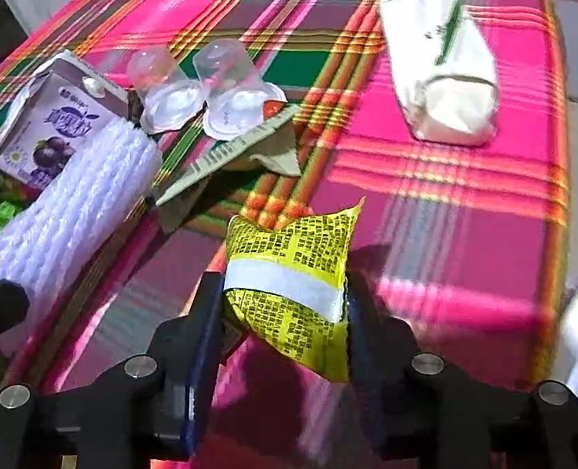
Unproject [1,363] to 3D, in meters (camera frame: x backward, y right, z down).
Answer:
(-0.175, -0.145, 0.072)

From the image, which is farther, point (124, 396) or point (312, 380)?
point (312, 380)

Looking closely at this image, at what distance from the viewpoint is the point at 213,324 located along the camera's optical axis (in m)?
0.10

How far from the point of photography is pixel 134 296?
0.18 metres

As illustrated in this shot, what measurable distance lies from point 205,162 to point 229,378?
0.310 ft

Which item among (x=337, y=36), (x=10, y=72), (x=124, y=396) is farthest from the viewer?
(x=10, y=72)

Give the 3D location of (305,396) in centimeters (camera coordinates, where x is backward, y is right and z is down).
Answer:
(-13.8, 0.6, 5.6)

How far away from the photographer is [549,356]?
0.405 feet

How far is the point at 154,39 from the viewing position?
0.32 m

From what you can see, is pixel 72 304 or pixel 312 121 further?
pixel 312 121

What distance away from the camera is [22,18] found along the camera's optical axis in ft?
3.63

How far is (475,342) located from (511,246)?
0.04 m

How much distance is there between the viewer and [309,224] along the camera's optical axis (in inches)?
4.93

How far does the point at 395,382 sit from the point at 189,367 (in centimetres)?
4.2

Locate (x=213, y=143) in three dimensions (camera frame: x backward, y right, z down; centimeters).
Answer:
(-22.3, -4.1, -4.9)

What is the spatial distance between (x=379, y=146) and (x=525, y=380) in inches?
4.73

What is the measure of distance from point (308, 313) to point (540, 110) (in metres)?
0.16

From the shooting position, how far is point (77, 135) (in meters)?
0.20

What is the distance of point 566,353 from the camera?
0.452 feet

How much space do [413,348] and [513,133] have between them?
133 mm

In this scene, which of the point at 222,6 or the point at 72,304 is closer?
the point at 72,304

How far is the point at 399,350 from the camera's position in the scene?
0.293ft

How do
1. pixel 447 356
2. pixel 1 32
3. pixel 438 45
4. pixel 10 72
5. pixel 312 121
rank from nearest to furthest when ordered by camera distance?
pixel 447 356 < pixel 438 45 < pixel 312 121 < pixel 10 72 < pixel 1 32
